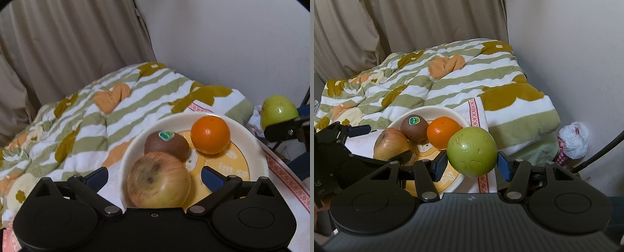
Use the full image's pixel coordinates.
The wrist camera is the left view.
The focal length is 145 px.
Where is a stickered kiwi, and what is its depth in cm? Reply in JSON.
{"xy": [166, 144], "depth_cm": 19.1}
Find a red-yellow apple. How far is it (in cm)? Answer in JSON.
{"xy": [159, 186], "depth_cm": 13.4}
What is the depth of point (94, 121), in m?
0.596
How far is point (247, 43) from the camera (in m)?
0.421
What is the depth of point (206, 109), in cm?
28.4
